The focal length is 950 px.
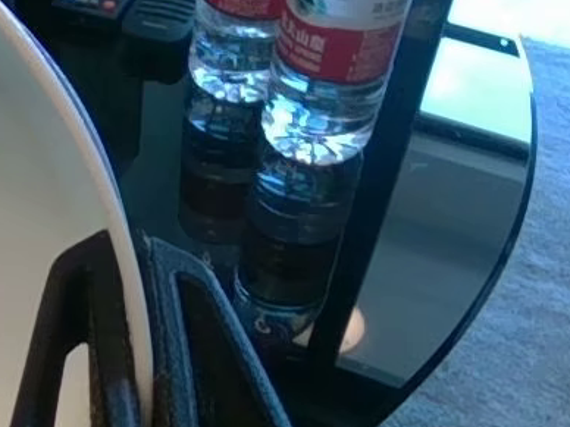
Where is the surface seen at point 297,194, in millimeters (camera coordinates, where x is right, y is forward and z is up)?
(4, 563, 10)

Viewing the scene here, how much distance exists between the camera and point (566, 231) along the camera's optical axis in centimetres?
126.3

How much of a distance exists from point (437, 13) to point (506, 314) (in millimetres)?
503

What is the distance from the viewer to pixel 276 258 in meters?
0.525

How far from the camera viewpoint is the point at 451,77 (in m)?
0.674

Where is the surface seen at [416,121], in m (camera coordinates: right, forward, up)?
(0.077, 0.638, 0.056)

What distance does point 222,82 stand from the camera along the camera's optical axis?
1.956 ft

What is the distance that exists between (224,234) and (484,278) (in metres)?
0.138

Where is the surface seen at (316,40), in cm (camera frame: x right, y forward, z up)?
(1.3, 52.2, 8.9)

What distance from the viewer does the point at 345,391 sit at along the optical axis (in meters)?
0.464

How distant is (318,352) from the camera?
1.575 ft

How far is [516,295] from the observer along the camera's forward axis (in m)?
1.170

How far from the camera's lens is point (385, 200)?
0.573m

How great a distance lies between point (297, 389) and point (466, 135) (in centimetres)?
23.3

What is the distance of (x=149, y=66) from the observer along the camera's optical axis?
0.635m

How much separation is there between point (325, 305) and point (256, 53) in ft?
0.547
